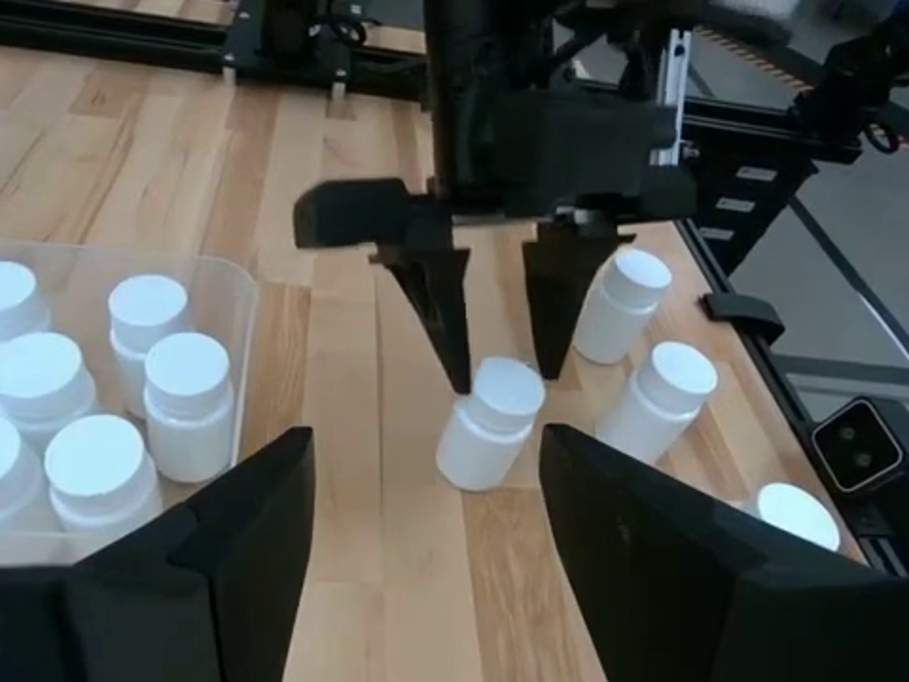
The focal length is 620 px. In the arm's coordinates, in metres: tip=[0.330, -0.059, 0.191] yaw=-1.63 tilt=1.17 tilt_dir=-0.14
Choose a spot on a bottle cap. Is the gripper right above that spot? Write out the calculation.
Bottle cap: pixel (150, 300)
Where the gripper would land: below the picture
Offset right in the picture ≈ -0.100 m
Offset up in the picture ≈ 0.157 m
Picture right, in the arm's axes = (cos(yaw), sin(yaw)) = (cos(-1.63), sin(-1.63)) = (-0.059, -0.998)
Picture up, in the arm's axes = (-sin(yaw), cos(yaw)) = (0.998, -0.059)
Move = offset right * picture right + offset up * picture up = -0.100 * (-0.059, -0.998) + 0.157 * (0.998, -0.059) = (0.163, 0.091) m
Target = tip + move = (0.330, -0.059) + (0.163, 0.091) = (0.493, 0.032) m
Distance to move = sqrt(0.163^2 + 0.091^2) = 0.187 m
Lined up (within 0.02 m)? 0.187 >= 0.02, so no
